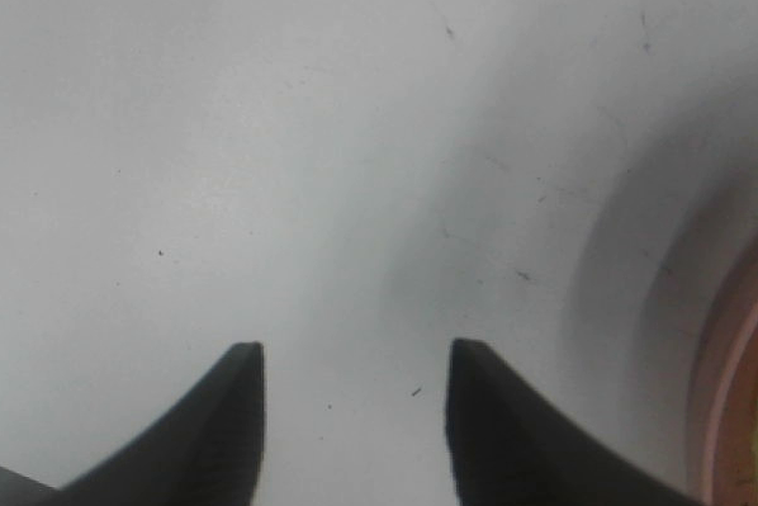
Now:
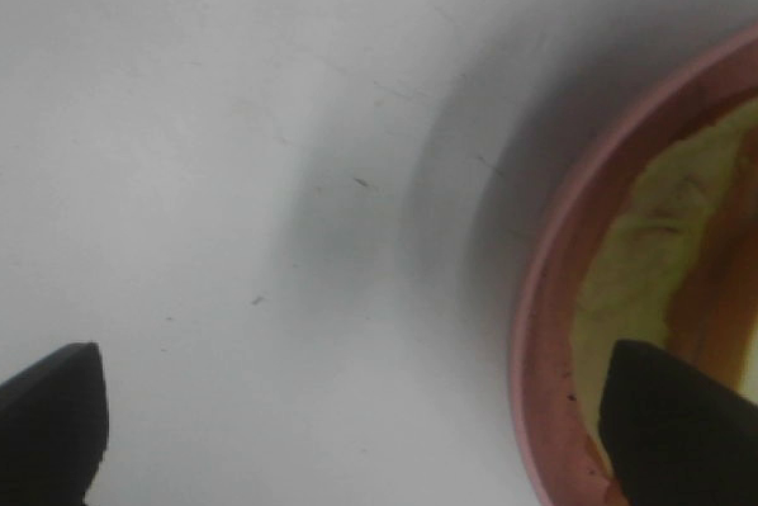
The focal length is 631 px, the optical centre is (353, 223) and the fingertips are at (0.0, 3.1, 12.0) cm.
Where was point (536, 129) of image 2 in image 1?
[704, 227]
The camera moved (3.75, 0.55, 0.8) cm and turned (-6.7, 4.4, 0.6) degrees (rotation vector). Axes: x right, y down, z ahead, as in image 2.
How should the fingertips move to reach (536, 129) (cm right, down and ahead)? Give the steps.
Match in image 1: (704, 227)
Lens distortion: small
With the camera's turn undone = (704, 227) rotated by (6.7, -4.4, -0.6) degrees = (645, 151)
Disparity in x = 645 - 536 = 109 px
Pixels from centre = 645 - 353 = 292 px
Depth = (focal length * move right - pixels from centre * move ahead) / disparity = (631 * 3.75 - 292 * 0.8) / 109 = (2366.25 - 233.6) / 109 = 2132.65 / 109 = 19.6 cm
Right of the camera = (x - centre x) * depth / focal length = (536 - 353) * 19.6 / 631 = 5.7 cm
Down from the camera = (y - centre y) * depth / focal length = (129 - 223) * 19.6 / 631 = -2.9 cm
Offset = (right, down, depth) - fingertips = (5.7, -2.9, 19.6) - (0.0, 3.1, 12.0) = (5.7, -6.0, 7.6) cm
If I closed now, would that point be between the fingertips? no
